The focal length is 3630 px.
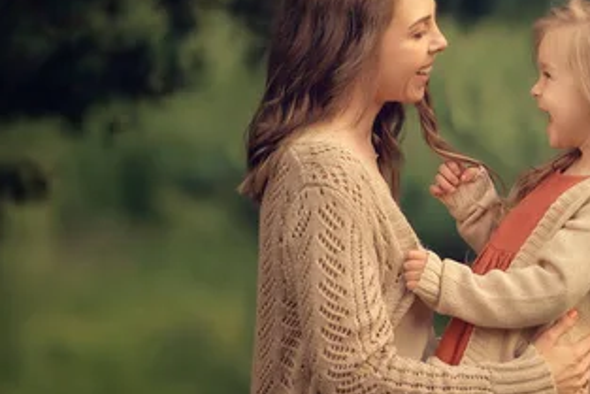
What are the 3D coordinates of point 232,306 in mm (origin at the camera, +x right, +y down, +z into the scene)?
(-239, 421, 13974)

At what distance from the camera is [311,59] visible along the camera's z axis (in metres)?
4.57

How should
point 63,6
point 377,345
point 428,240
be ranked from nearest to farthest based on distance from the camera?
point 377,345, point 63,6, point 428,240

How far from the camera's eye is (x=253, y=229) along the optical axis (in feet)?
45.3

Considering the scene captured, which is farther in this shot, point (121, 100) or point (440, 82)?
point (440, 82)

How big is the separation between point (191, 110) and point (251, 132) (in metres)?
8.91

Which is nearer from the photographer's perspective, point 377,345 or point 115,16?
point 377,345

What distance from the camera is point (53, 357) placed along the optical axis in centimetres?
1372

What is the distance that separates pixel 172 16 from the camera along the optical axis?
1104 centimetres

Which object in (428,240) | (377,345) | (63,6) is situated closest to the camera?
(377,345)

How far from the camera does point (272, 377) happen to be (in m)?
4.57

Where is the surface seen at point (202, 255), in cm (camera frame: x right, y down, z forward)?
(-35, 22, 1381)

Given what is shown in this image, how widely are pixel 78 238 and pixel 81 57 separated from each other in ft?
11.0

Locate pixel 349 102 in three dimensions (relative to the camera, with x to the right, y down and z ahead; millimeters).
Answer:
(69, -119, 4567)

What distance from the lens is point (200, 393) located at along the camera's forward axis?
13944 mm

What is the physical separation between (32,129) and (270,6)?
284 cm

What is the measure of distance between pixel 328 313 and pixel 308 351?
0.11 meters

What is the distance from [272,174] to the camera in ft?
14.8

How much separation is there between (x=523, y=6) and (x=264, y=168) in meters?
8.47

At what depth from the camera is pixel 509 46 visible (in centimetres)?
1334

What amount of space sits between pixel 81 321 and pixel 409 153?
142 centimetres

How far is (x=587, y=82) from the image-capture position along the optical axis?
14.7 ft

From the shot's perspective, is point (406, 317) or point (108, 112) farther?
point (108, 112)
